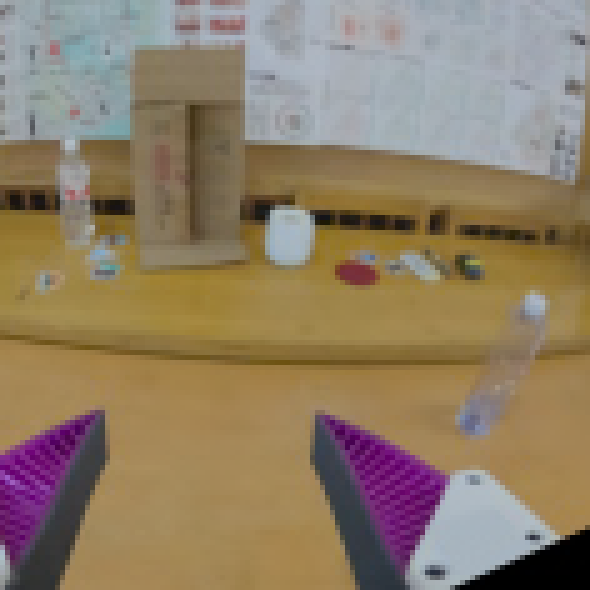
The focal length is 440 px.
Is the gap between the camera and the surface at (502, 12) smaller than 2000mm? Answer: yep
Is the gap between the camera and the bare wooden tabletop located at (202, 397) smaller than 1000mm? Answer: yep
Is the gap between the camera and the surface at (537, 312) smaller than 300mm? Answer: nope
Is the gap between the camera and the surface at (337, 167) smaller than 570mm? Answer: nope
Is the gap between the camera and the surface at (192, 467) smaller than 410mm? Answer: nope
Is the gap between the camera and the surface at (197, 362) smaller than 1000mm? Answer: yep
